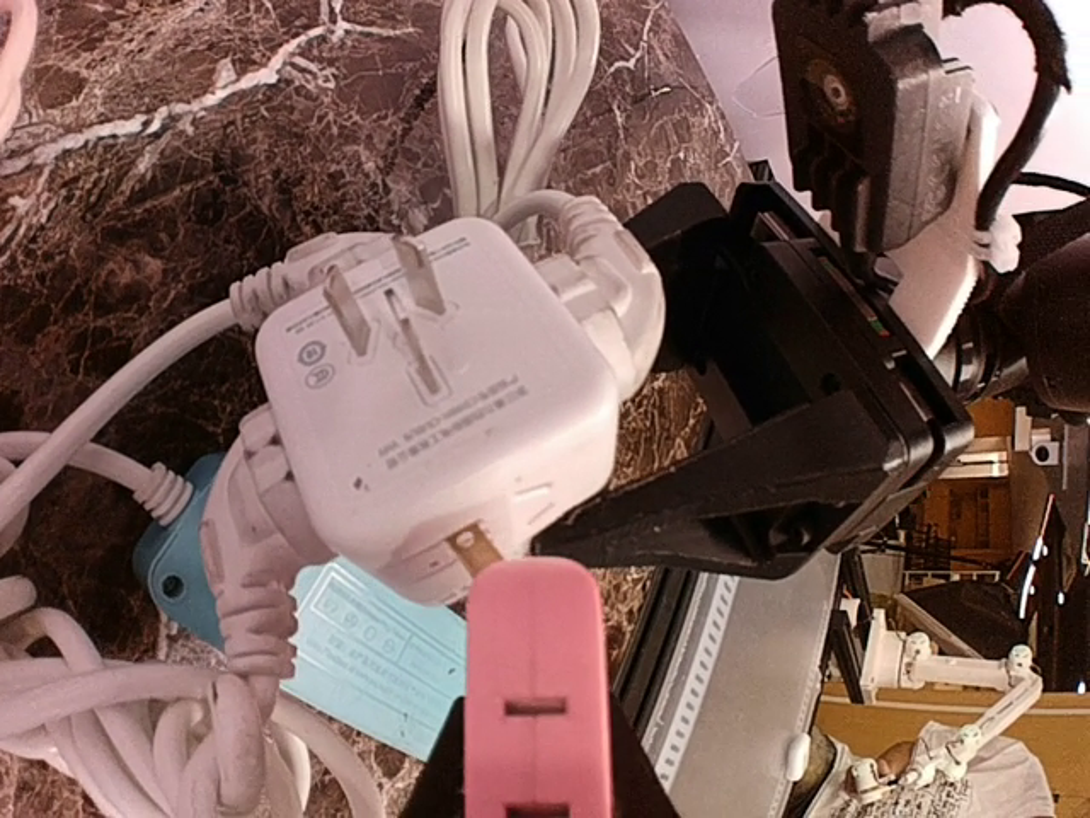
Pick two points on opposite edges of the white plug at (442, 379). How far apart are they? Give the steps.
Real span ~ 5.6 cm
Opposite edges: (302, 497), (549, 291)
Span in pixels = sqrt((549 - 302)**2 + (497 - 291)**2) = 322 px
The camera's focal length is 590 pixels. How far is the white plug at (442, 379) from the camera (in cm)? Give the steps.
Depth = focal length * real span / span in pixels = 590 * 5.6 / 322 = 10.3 cm
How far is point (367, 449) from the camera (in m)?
0.090
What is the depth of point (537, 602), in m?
0.068
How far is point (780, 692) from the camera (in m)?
0.542
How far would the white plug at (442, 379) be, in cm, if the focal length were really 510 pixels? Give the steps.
Depth = focal length * real span / span in pixels = 510 * 5.6 / 322 = 8.9 cm
